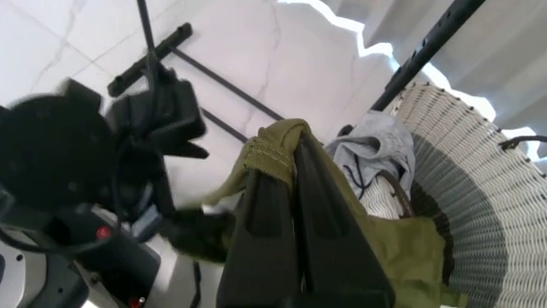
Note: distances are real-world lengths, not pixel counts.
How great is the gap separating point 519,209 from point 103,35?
1.35 meters

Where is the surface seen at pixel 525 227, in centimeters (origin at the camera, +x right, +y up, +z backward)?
(51.8, -15.0, -68.5)

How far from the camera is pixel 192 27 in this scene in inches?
48.91

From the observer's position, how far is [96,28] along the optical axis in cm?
115.4

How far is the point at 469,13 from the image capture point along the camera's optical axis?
19.04 inches

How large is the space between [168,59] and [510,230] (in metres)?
1.12

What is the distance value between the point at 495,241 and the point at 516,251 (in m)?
0.05

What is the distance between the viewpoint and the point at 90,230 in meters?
0.62

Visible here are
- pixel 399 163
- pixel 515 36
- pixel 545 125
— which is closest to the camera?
pixel 399 163

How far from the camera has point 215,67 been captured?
1189 millimetres

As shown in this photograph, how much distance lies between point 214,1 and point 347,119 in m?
0.74

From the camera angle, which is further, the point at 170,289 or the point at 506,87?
the point at 506,87

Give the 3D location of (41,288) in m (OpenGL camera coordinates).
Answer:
(-0.278, -0.161, -0.369)

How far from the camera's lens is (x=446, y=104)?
28.97 inches

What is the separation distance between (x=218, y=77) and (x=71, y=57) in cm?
52.1

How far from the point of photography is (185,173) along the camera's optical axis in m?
0.99

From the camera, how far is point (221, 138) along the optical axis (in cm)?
106.3

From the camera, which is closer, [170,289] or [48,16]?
[170,289]

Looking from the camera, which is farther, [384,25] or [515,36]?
[384,25]

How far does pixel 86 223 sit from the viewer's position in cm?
62.5

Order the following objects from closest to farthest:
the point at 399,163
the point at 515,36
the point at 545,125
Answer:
the point at 399,163 < the point at 515,36 < the point at 545,125

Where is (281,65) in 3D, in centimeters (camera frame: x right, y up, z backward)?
(2.8, 34.7, -125.1)

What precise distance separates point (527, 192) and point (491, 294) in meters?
0.23
